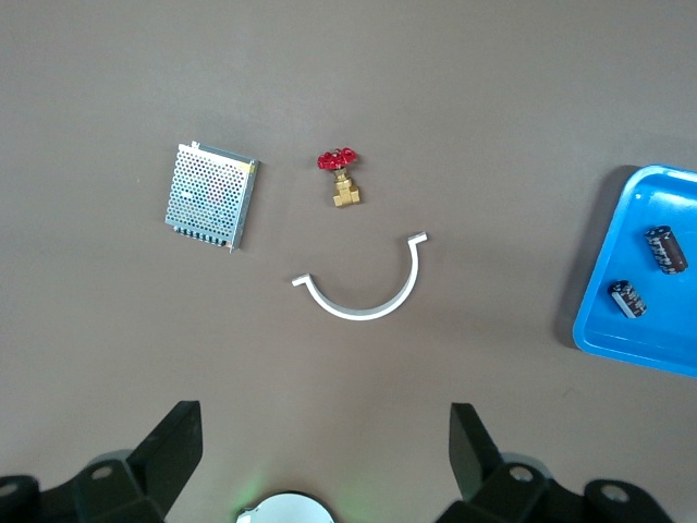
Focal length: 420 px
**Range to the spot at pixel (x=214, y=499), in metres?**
approx. 0.714 metres

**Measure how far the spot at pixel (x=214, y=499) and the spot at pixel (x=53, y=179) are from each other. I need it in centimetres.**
approx. 57.1 centimetres

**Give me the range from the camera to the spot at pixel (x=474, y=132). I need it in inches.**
approx. 22.1 inches

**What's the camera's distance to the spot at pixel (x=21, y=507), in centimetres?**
approx. 9.5 centimetres

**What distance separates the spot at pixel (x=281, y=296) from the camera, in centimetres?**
approx. 62.9 centimetres

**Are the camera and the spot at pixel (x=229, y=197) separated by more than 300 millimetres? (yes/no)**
yes

